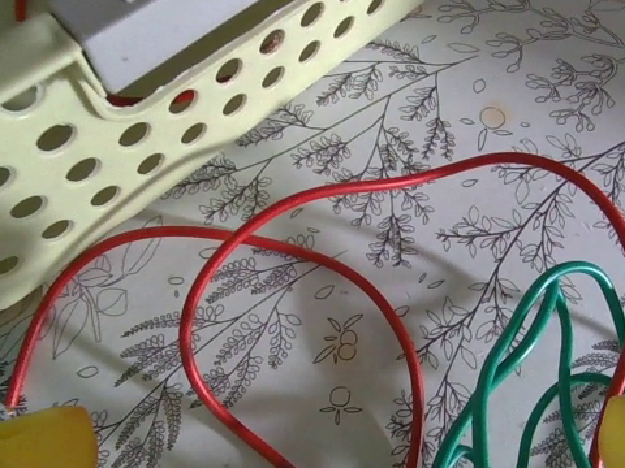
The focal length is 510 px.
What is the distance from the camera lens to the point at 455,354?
0.482ft

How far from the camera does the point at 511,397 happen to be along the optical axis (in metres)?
0.142

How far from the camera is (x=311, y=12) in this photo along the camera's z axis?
0.464 ft

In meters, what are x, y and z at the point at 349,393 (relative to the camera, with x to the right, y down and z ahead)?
(0.011, 0.045, 0.143)

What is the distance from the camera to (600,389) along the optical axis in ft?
0.470

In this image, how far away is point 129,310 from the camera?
0.493ft

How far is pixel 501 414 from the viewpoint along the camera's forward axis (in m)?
0.141

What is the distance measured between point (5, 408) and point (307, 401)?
82 mm

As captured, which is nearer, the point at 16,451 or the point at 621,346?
the point at 16,451

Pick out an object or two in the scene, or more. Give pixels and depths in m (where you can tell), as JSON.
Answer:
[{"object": "green cable", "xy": [573, 272]}, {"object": "worktop", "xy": [501, 47], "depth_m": 0.187}]

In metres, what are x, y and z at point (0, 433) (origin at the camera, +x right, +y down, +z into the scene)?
(-0.050, 0.032, 0.082)

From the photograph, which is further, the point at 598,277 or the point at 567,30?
the point at 567,30

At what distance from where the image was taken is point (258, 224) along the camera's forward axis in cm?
15.3

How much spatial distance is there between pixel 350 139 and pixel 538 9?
0.096 metres

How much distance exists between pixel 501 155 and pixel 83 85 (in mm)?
123

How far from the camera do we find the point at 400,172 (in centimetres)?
16.8

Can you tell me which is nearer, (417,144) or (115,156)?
(115,156)
